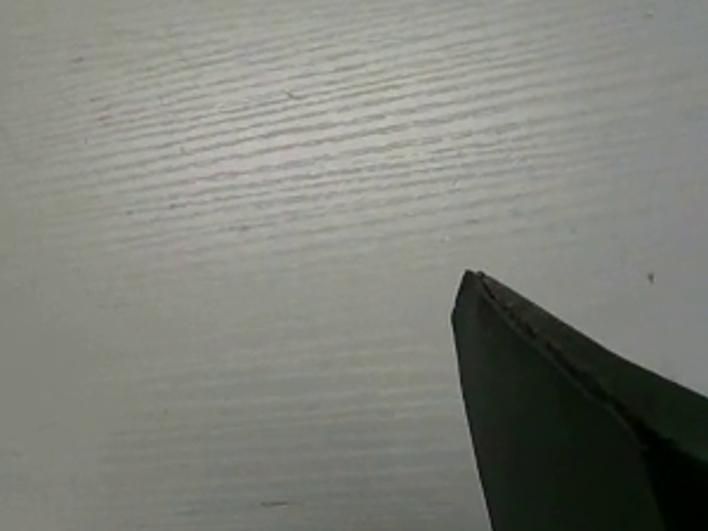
which one is more distant point (248, 282) or point (567, 359)
Return JSON. Answer: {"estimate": "point (248, 282)"}
What's the depth to point (673, 79)? Measure in m. Return JSON. Answer: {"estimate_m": 0.265}
I want to know how far point (572, 142) is from the camera. Measure in m. Return JSON. Answer: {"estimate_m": 0.267}
